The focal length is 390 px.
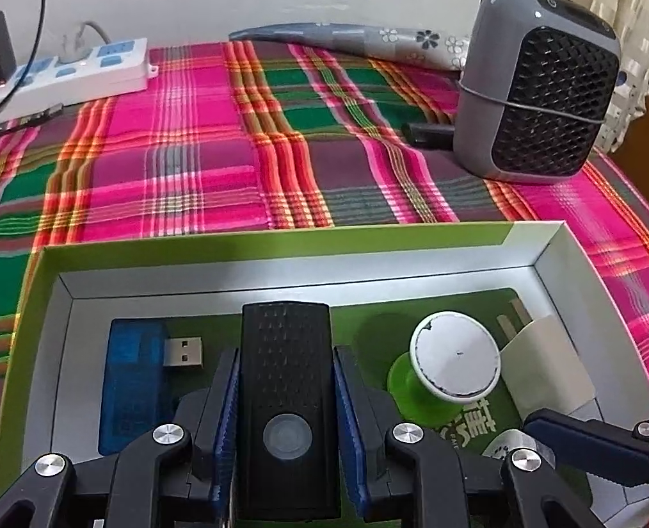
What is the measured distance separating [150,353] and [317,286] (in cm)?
7.6

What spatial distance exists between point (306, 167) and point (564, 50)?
175mm

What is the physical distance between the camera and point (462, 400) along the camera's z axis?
0.12 m

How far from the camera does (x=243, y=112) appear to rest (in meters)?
0.27

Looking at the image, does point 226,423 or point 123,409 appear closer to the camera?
point 226,423

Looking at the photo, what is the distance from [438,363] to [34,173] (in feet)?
0.82

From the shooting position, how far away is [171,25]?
423mm

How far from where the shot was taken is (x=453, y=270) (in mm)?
185

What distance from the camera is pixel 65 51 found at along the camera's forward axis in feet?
0.84

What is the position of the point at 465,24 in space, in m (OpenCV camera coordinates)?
(0.254, -0.406, 0.558)

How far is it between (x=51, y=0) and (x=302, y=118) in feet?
1.31

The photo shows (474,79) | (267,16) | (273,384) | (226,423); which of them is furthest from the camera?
(267,16)

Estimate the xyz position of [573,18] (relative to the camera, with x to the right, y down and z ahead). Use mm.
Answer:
(149, -138, 162)

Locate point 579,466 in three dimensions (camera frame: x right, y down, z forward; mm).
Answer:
(95, 73, 108)

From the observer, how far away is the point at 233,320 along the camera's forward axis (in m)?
0.16

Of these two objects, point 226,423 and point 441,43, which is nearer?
point 226,423

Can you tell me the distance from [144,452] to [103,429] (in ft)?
0.17

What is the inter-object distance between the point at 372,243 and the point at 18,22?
1.744 feet

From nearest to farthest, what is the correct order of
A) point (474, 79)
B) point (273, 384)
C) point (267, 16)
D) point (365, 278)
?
point (273, 384)
point (365, 278)
point (474, 79)
point (267, 16)

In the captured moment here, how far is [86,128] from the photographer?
236mm

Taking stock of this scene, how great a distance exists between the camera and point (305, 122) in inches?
10.61

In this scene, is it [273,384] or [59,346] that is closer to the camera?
[273,384]

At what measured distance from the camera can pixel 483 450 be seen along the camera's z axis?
13.4cm
